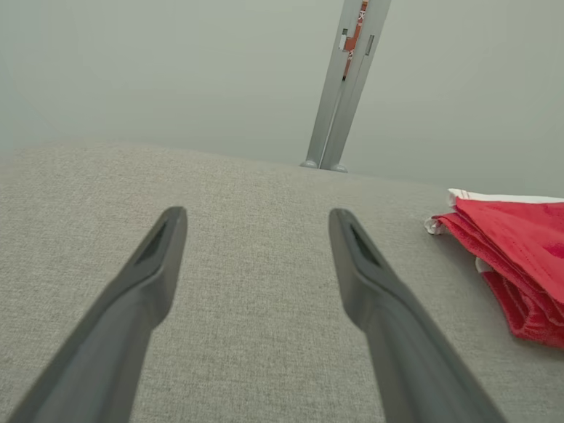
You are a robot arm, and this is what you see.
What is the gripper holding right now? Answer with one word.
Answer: Nothing
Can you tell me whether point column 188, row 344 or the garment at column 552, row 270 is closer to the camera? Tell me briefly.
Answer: Closer: point column 188, row 344
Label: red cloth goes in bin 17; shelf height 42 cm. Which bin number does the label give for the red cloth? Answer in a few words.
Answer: Bin 17
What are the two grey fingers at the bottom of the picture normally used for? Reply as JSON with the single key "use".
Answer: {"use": "gripping and picking up objects"}
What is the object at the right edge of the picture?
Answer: It is a folded piece of red fabric with some white at its edges.
